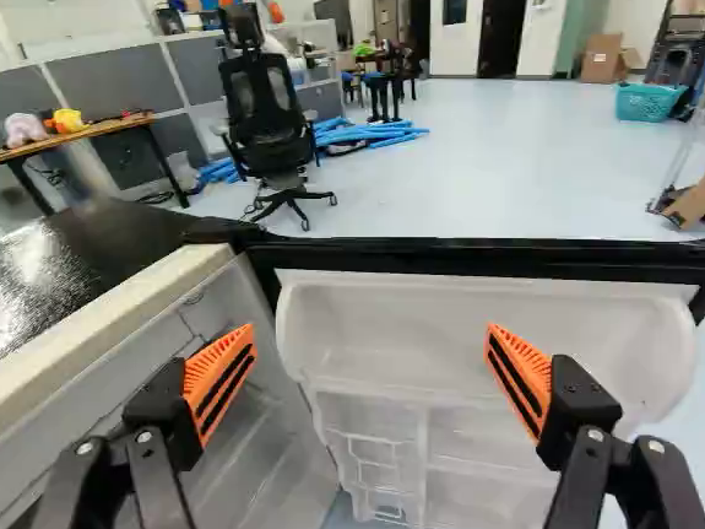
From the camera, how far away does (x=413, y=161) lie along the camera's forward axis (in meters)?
2.752

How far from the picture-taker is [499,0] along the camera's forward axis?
5059 mm

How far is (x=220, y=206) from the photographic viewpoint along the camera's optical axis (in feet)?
7.957

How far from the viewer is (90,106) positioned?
2.225 m

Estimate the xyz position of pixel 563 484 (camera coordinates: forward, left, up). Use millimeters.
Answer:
(85, -65, -68)

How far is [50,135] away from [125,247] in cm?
249.1

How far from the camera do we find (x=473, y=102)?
4.408 m

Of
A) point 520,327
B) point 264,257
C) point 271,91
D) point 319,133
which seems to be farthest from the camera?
point 319,133

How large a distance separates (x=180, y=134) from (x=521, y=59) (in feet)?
19.145

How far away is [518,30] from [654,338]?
697.4cm

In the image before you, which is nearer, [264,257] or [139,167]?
[264,257]

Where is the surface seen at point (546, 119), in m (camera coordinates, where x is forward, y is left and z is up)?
(3.285, -2.255, 1.686)

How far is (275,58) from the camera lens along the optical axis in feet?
4.993

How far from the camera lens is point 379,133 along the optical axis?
323.8cm

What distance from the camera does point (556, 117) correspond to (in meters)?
3.312

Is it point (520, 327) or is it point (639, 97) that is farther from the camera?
point (639, 97)

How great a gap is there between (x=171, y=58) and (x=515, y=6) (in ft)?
18.775

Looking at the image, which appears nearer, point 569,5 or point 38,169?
point 38,169

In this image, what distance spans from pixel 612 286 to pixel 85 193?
3279mm

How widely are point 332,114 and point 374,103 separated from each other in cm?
66.8

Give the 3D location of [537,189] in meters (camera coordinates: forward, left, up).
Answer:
(1.997, -1.306, 0.528)

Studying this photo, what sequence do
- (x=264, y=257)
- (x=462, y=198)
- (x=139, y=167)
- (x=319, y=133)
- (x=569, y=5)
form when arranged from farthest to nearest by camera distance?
(x=569, y=5), (x=319, y=133), (x=139, y=167), (x=462, y=198), (x=264, y=257)

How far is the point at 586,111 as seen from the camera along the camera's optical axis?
11.102 feet
